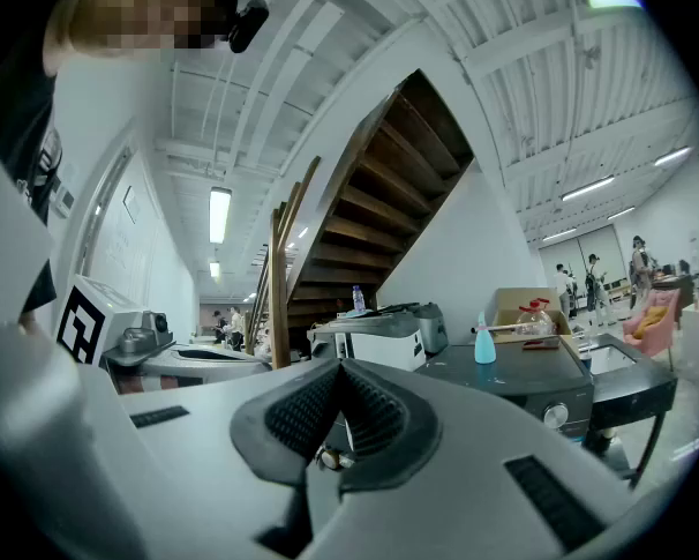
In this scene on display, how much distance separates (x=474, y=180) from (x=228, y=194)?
2.642 m

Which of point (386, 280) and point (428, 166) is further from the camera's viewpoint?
point (386, 280)

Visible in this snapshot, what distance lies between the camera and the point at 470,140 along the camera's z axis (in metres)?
1.086

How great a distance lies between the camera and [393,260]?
223.0 centimetres

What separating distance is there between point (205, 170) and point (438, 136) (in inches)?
88.27

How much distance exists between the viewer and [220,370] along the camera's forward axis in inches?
4.41

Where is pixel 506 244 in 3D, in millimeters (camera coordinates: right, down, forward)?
(1635, -349, 1414)

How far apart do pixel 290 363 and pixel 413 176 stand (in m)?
2.190

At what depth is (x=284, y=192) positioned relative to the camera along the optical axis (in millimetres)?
1634

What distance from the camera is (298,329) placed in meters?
2.158

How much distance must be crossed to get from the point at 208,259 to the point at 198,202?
6.858 ft

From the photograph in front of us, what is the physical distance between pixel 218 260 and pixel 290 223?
2.959 meters

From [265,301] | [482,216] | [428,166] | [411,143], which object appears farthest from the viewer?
[265,301]

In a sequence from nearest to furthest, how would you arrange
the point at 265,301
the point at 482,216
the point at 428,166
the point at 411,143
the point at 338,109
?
1. the point at 338,109
2. the point at 411,143
3. the point at 428,166
4. the point at 482,216
5. the point at 265,301

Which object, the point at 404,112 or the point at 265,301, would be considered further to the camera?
the point at 265,301

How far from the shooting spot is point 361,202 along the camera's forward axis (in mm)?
1336

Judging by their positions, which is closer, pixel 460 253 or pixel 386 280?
pixel 460 253

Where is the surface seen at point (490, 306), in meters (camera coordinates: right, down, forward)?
(1.435, 0.286, 1.480)

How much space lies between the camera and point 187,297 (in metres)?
3.264

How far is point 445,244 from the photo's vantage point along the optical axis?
1821 millimetres

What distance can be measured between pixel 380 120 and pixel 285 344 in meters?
2.036

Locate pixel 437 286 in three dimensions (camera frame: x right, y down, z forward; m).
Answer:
(1.014, 0.087, 1.873)

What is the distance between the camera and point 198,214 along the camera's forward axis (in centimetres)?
190.0
